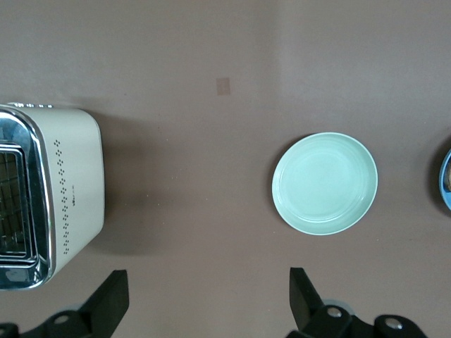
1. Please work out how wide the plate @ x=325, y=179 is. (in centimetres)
~19.9 centimetres.
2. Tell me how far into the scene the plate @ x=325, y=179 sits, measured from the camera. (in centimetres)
~52.1 centimetres.
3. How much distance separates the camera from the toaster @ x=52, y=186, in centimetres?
~35.2 centimetres.
